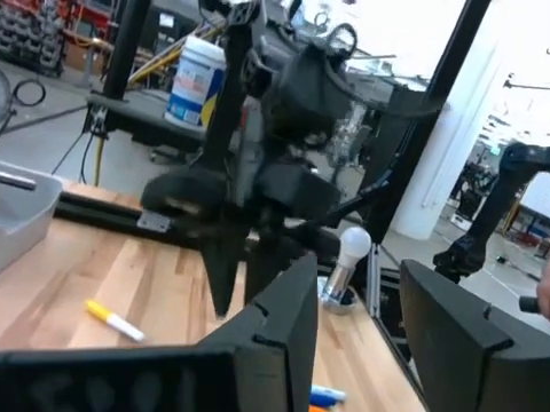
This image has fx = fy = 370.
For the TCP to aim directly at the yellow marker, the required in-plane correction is 10 inches left and 9 inches down.
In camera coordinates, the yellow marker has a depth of 17 inches.
